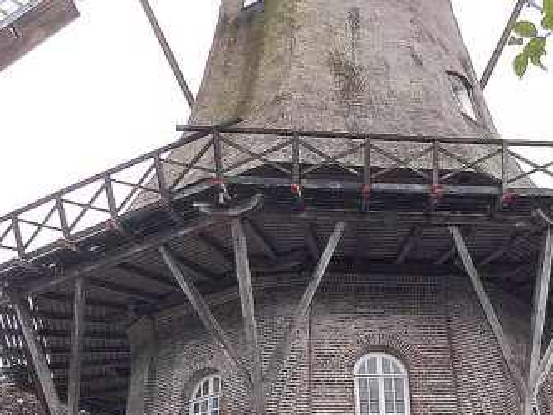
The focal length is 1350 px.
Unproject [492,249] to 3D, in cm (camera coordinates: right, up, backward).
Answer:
(256, -50, -1596)

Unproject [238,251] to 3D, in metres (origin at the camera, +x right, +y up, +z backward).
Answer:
(-0.40, -0.46, -14.30)

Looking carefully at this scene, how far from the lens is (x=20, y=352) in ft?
59.6

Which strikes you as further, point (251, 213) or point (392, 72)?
point (392, 72)

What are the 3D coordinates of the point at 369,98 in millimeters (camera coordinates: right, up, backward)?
(1172, 1369, -16917)

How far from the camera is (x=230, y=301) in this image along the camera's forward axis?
16.2 metres

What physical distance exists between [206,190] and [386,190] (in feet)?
6.41

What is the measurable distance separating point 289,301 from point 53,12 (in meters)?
5.61

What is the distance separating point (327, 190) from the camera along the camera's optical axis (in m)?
14.8

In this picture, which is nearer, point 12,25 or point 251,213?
point 251,213

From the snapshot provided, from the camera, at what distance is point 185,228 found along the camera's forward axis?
14.8 m

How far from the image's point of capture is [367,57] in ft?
57.4

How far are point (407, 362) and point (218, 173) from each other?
10.8ft

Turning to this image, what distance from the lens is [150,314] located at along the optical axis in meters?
17.2

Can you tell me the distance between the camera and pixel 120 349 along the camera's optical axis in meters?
18.6

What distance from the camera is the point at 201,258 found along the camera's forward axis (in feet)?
52.2

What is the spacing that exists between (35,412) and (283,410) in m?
22.8

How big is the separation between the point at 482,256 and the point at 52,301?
17.2 ft

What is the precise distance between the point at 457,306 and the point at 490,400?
122 centimetres

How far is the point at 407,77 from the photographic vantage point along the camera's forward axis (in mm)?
17486
